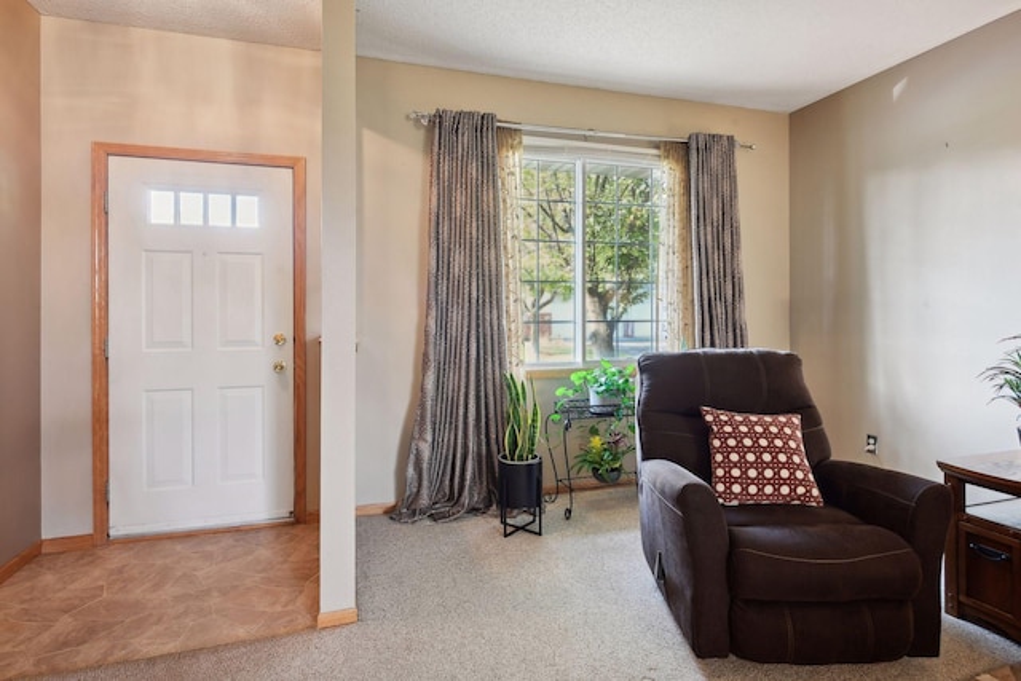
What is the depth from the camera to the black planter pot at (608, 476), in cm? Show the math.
Edge pixels: (591, 474), (622, 475)
Real span across the line of sight: about 18.4 cm
Apparent span = sqrt((622 - 591)^2 + (475 - 474)^2) = 31 px
Focal length: about 520 px
Depth = focal length * real span / apparent span = 520 * 18.4 / 31 = 308.6 cm
